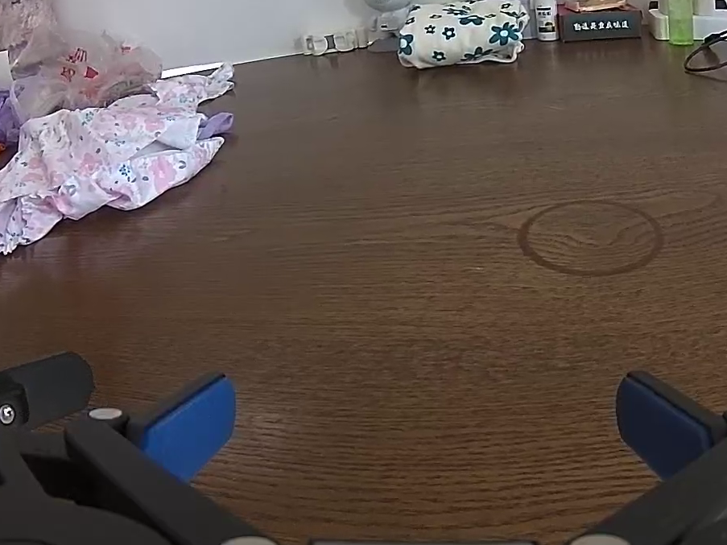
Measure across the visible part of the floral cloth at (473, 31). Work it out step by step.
Real size ≈ 14.0 cm
Opposite edges: (399, 37), (524, 28)
Size in pixels = √((524 - 399)² + (37 - 28)²) = 125 px
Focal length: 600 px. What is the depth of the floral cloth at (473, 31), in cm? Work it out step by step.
Depth = focal length × real size / size in pixels = 600 × 14.0 / 125 = 67.2 cm
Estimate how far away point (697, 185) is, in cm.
35.6
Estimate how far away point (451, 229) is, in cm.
35.1
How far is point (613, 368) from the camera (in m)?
0.23
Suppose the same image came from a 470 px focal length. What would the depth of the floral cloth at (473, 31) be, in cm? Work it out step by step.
Depth = focal length × real size / size in pixels = 470 × 14.0 / 125 = 52.6 cm
